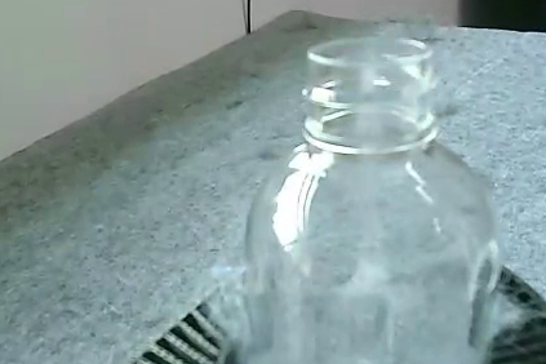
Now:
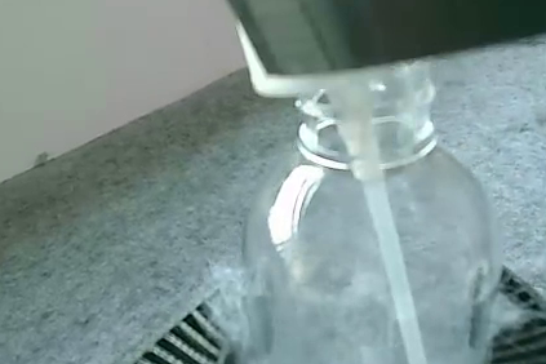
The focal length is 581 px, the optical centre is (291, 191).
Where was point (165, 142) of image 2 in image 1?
[73, 160]
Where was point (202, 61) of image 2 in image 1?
[107, 75]
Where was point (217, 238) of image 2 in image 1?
[129, 254]
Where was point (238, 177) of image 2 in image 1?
[148, 190]
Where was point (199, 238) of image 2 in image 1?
[110, 256]
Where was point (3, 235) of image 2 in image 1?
out of view
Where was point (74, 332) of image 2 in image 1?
out of view
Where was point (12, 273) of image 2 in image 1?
out of view
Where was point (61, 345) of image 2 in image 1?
out of view
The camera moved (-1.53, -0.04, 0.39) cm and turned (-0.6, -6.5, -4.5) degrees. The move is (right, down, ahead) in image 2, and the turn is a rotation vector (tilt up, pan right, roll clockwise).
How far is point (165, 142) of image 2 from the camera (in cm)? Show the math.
Same point in image 1: (73, 160)
Lens distortion: small
With the camera's turn undone = (73, 160) rotated by (0.6, 6.5, 4.5) degrees = (148, 141)
Parallax in x = 148 - 165 = -17 px
Pixels from centre = 148 - 291 = -143 px
Depth = (focal length * move right - pixels from centre * move ahead) / parallax = (581 * (-1.53) - (-143) * 0.39) / (-17) = (-888.93 - (-55.77)) / (-17) = -833.16 / (-17) = 49.0 cm
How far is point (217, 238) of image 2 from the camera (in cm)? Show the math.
Same point in image 1: (129, 254)
Lens distortion: small
With the camera's turn undone = (129, 254) rotated by (0.6, 6.5, 4.5) degrees = (194, 236)
Parallax in x = 194 - 217 = -23 px
Pixels from centre = 194 - 291 = -97 px
Depth = (focal length * move right - pixels from centre * move ahead) / parallax = (581 * (-1.53) - (-97) * 0.39) / (-23) = (-888.93 - (-37.83)) / (-23) = -851.1 / (-23) = 37.0 cm
